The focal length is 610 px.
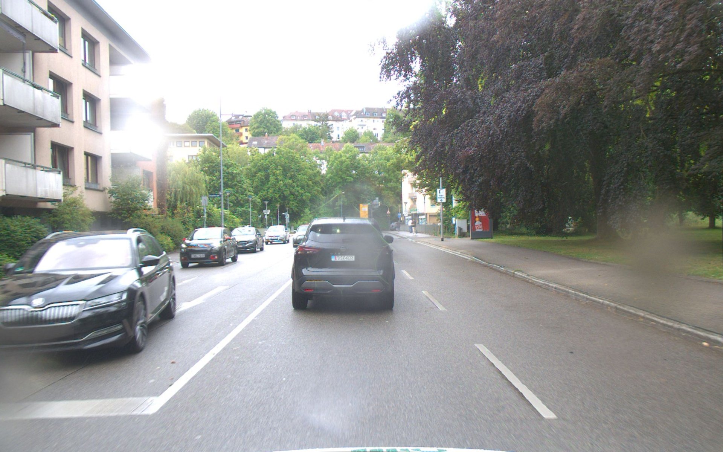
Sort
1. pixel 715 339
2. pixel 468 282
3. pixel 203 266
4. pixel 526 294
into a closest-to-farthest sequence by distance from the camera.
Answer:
pixel 715 339, pixel 526 294, pixel 468 282, pixel 203 266

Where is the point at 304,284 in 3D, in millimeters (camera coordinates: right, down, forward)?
(-1033, 968, 9907)

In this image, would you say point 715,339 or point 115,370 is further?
point 715,339

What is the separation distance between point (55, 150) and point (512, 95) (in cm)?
1912

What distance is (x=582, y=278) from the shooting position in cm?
1538

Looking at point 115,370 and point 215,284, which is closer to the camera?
point 115,370

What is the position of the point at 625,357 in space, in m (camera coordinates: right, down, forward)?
(3.04, 1.52, 7.17)

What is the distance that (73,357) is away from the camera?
688 cm

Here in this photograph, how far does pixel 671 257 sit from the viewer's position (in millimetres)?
18144

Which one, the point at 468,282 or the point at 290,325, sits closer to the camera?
the point at 290,325

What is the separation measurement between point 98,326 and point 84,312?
0.87ft

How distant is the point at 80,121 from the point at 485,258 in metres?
19.2

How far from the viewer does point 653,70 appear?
47.4 feet

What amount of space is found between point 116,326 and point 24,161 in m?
17.1

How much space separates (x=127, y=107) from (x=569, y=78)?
25927 millimetres

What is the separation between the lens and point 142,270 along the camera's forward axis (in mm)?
7935

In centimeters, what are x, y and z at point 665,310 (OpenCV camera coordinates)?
(495, 140, 1009)

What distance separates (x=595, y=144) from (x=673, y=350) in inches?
716

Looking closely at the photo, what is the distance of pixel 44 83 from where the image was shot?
79.8 ft

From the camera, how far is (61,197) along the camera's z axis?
23408 mm

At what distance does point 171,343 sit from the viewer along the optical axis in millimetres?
7883

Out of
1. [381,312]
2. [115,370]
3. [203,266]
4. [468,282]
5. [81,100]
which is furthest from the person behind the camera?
[81,100]

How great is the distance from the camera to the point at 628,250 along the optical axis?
21651 mm
